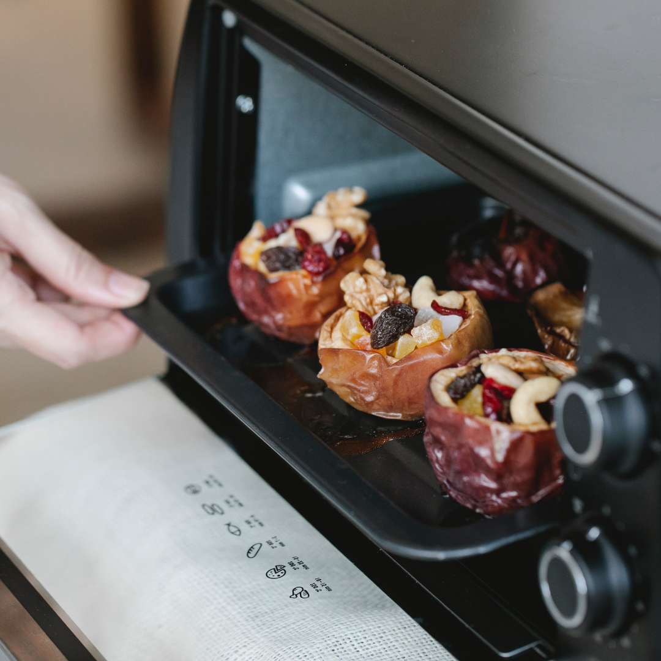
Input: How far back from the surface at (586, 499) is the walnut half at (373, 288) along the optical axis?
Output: 122 millimeters
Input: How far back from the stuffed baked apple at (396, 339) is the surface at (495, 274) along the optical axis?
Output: 93 millimeters
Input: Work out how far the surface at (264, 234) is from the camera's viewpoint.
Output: 557 millimeters
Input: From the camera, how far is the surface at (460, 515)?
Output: 441 millimeters
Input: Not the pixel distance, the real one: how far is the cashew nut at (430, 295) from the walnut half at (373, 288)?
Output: 25 millimeters
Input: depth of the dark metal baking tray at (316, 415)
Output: 503 millimeters
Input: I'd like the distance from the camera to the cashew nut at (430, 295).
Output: 498 millimeters
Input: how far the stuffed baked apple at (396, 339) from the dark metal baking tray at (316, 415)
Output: 50 millimeters
